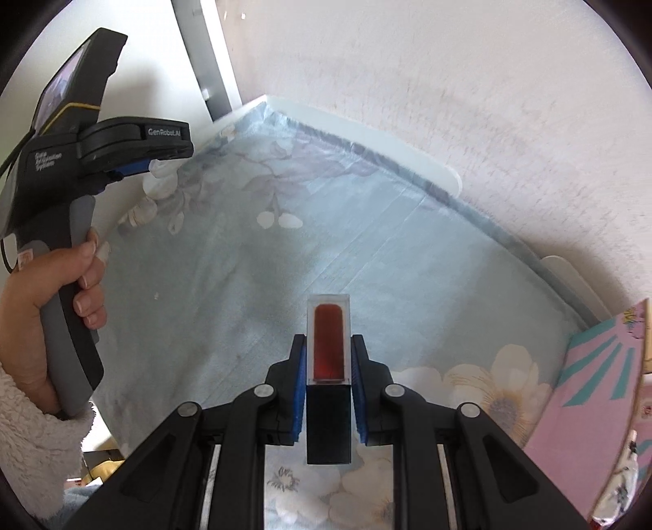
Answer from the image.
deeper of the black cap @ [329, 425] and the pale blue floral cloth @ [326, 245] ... pale blue floral cloth
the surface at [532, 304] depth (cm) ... 16.5
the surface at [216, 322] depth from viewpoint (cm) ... 18.3
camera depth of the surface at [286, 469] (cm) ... 13.4
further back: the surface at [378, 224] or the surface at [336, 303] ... surface at [378, 224]
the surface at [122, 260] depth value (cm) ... 21.8
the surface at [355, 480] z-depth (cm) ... 12.7
